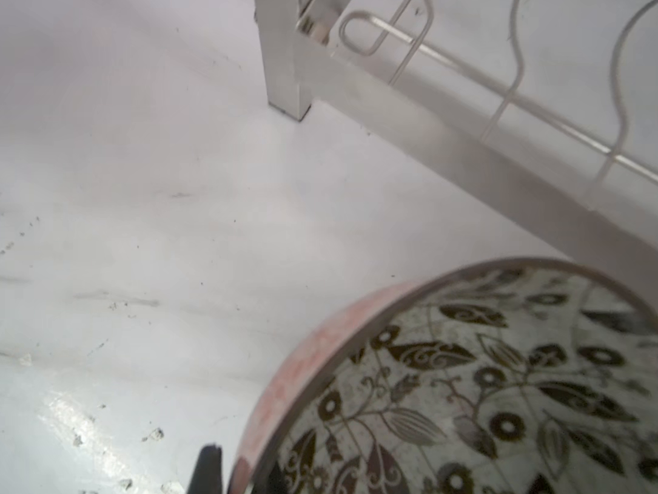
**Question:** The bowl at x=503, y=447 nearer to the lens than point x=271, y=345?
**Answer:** Yep

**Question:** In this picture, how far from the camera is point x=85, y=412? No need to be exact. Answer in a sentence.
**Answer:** Point x=85, y=412 is at a depth of 17 centimetres.

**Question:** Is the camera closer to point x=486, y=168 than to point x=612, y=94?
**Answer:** Yep

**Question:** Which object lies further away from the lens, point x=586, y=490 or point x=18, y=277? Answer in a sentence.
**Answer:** In terms of distance to the camera, between point x=586, y=490 and point x=18, y=277 the larger belongs to point x=18, y=277.

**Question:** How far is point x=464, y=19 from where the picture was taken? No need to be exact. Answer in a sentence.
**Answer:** Point x=464, y=19 has a depth from the camera of 22 centimetres.

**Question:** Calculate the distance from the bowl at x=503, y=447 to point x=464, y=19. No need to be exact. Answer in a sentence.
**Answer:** The distance from the bowl at x=503, y=447 to point x=464, y=19 is 18 centimetres.

